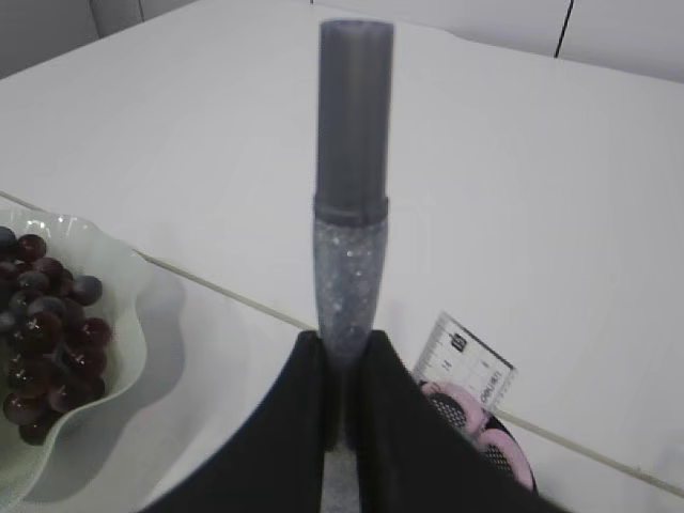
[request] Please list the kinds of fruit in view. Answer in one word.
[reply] Grapes
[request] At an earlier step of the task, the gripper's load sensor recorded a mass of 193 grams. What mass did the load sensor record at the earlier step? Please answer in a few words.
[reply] 193 grams
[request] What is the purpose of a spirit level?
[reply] A spirit level shows whether a surface is exactly horizontal or vertical.
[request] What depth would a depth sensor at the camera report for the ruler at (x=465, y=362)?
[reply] 17.0cm
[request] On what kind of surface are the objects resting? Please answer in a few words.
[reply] A plain white surface
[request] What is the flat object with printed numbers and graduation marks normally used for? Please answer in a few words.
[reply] Measuring lengths and drawing straight lines
